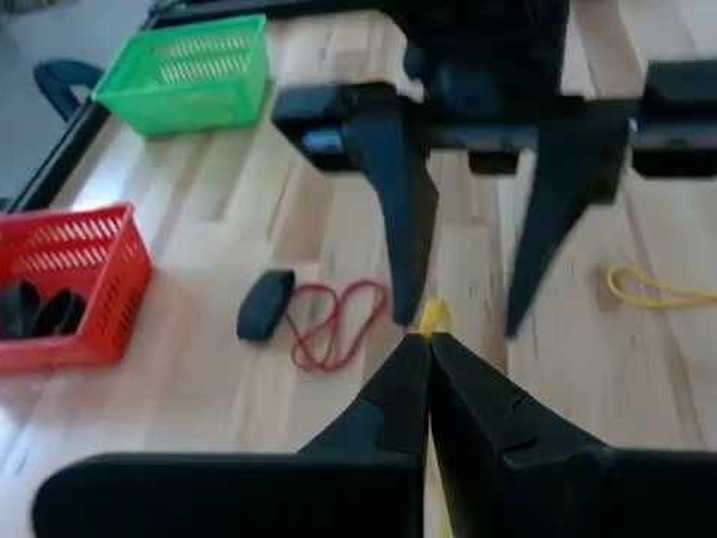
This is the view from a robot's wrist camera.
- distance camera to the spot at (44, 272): 401 millimetres
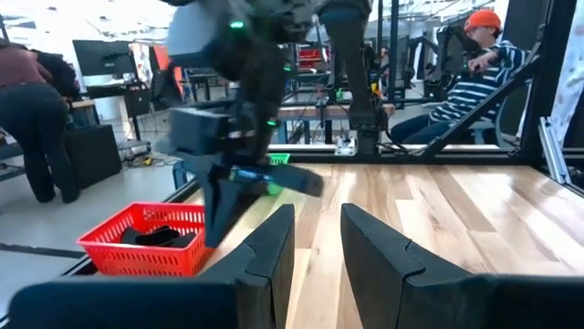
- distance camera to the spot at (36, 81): 2757 millimetres
